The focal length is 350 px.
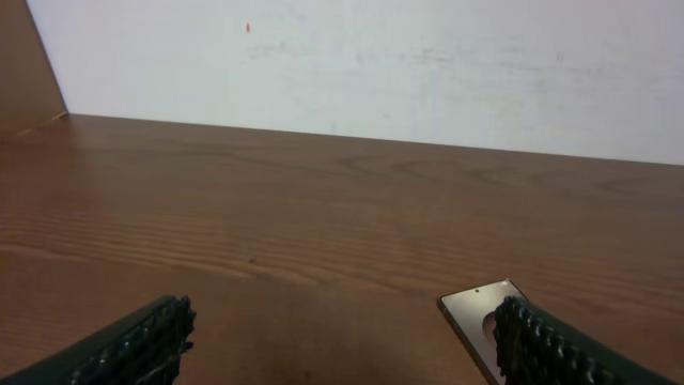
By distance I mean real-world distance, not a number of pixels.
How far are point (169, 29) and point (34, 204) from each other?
12.68 inches

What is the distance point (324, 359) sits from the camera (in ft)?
0.848

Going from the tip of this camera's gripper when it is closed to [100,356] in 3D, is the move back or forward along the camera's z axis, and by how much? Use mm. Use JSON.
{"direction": "back", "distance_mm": 32}

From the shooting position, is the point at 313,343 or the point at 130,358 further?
the point at 313,343

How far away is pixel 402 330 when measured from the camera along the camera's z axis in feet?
0.932

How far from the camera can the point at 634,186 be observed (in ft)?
1.718

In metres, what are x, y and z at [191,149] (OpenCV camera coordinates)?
(-0.239, -0.069, 0.542)

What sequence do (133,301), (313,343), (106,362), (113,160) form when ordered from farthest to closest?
1. (113,160)
2. (133,301)
3. (313,343)
4. (106,362)

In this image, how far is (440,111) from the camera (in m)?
0.585

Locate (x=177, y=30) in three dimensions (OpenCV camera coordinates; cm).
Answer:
(-26.5, -25.8, 54.7)

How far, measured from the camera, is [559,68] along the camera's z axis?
1.765ft

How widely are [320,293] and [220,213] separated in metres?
0.168

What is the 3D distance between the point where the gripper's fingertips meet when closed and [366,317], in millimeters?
211

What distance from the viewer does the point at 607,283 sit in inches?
13.46

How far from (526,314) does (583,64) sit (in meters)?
0.601

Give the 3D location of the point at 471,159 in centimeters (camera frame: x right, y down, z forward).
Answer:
(20.7, -5.4, 56.5)

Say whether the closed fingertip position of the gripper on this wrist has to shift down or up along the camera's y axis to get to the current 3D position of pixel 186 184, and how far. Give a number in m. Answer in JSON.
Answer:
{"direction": "up", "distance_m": 0.045}

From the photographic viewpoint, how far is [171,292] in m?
0.303

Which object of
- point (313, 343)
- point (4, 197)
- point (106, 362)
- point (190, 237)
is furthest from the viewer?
point (4, 197)

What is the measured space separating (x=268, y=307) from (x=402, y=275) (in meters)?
0.129

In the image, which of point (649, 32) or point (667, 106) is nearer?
point (649, 32)

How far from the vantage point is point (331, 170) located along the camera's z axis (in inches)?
20.09

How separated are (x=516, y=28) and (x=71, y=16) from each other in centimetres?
69.5

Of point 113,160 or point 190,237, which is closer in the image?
point 190,237

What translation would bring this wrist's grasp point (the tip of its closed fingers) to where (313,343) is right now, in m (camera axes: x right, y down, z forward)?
(-0.023, 0.083, 0.174)

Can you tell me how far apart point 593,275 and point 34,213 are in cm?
60.5

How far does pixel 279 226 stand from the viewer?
0.392 metres
